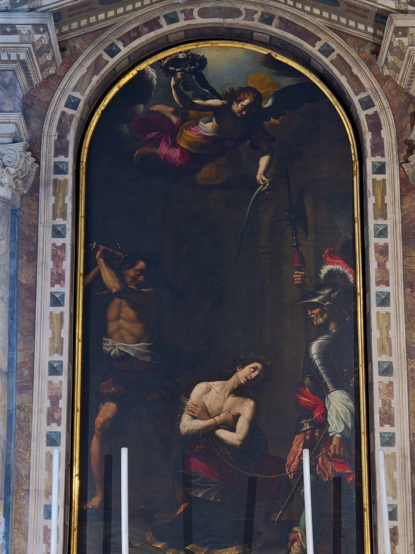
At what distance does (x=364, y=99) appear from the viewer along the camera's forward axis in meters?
11.1

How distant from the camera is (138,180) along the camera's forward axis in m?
11.0

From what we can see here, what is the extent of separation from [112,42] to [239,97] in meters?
1.32

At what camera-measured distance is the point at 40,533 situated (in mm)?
9750

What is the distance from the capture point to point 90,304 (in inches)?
415

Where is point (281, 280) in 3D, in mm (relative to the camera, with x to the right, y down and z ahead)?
(668, 31, 10595)

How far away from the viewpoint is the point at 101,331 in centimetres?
1046

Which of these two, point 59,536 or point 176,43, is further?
point 176,43

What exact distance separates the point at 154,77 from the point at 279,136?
1.36 m

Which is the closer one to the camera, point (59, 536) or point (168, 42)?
point (59, 536)

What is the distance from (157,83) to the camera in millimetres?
11334

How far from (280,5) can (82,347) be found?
3.82 meters

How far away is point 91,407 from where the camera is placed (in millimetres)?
10230

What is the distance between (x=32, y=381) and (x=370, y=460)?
3.00m

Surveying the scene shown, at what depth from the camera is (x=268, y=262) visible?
1066 centimetres

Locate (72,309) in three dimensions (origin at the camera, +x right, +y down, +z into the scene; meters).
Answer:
(-1.20, 0.29, 10.47)

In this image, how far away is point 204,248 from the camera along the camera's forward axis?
423 inches

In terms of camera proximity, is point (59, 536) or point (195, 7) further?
point (195, 7)

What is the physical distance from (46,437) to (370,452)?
2.78 m

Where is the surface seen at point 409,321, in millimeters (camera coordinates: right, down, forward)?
(1783, 389, 10350)

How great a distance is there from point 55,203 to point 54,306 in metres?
1.00
